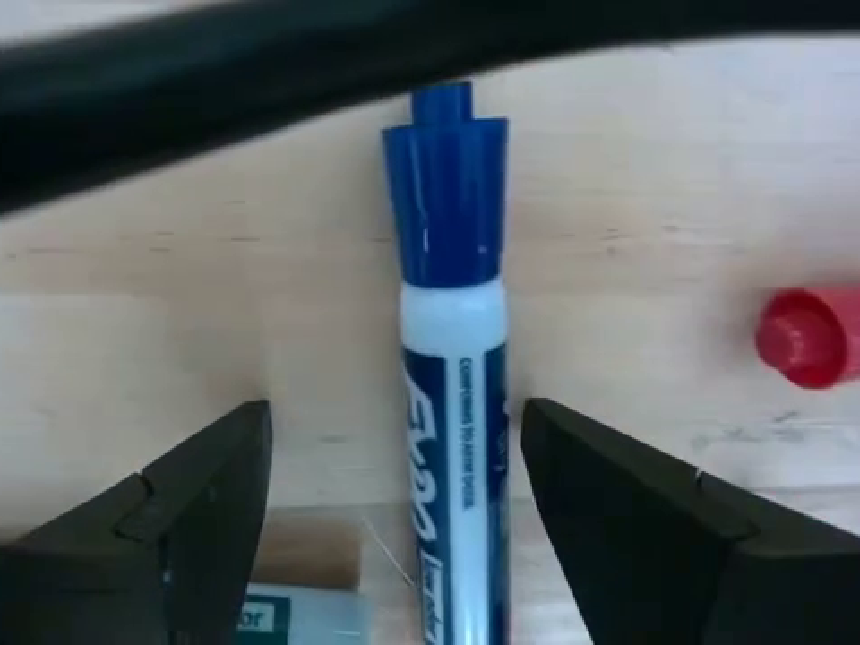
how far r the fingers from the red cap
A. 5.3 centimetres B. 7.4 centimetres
B
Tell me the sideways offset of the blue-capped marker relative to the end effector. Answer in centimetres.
0.6 centimetres right
